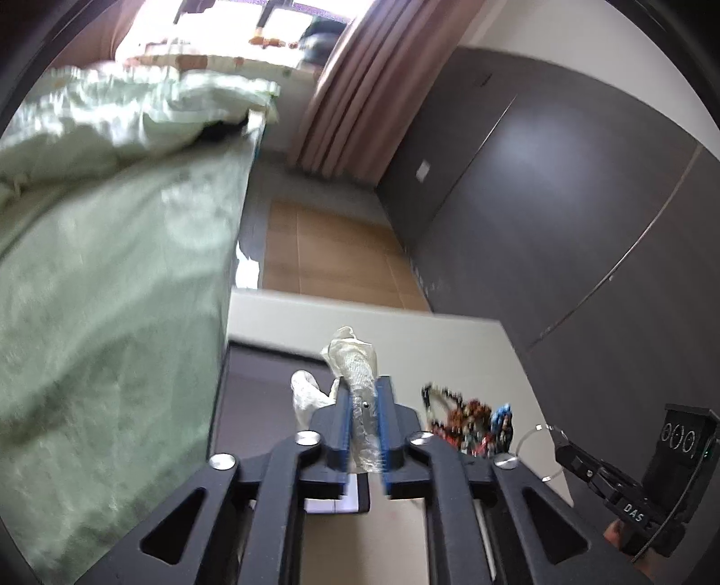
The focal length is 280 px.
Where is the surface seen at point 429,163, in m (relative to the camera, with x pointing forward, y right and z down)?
(1.219, 0.340, -0.752)

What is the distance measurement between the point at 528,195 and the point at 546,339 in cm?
46.8

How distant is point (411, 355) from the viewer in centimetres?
32.6

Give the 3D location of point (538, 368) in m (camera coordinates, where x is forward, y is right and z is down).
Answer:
(0.679, 0.518, 0.164)

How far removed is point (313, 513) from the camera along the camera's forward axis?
13.1 centimetres

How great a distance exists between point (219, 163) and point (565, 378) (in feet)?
3.207

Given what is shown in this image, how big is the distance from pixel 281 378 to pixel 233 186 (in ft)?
1.254

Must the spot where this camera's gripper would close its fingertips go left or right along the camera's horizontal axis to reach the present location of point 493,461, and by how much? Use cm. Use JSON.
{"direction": "right", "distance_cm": 3.7}

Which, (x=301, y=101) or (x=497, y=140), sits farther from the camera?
(x=301, y=101)

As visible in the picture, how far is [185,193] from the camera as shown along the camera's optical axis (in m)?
0.342

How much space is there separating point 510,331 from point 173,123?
1.049 m

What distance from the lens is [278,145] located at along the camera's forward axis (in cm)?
138.4

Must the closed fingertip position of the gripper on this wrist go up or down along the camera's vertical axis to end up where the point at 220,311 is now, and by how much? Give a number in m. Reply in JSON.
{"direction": "up", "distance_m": 0.036}

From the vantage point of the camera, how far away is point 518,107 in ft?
2.360

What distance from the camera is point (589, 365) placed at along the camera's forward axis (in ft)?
1.754

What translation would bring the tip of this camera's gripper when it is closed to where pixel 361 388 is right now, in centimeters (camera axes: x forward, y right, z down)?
(-2.4, 0.0, -0.5)

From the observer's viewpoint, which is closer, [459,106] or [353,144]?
[459,106]

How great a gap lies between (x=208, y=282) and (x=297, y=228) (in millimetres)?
930

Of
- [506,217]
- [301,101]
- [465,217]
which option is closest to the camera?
[506,217]

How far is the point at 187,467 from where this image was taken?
0.152 m

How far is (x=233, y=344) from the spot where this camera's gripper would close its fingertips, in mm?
103

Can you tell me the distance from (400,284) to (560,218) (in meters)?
0.710

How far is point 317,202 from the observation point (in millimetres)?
1349

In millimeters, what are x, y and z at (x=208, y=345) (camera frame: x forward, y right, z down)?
(232, -145, 31)

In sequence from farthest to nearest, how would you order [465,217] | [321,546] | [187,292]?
[465,217]
[187,292]
[321,546]

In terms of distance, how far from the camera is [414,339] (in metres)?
0.344

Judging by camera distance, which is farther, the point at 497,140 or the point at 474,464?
the point at 497,140
